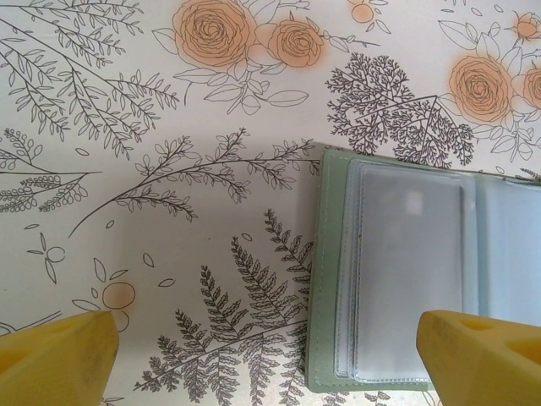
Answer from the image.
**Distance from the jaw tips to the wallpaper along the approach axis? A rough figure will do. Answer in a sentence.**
It's 8 cm.

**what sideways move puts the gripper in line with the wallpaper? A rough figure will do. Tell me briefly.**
Something like 5 cm to the left.

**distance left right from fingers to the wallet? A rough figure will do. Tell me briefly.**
Approximately 6 cm to the right.

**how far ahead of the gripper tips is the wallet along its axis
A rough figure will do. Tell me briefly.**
6 cm more.

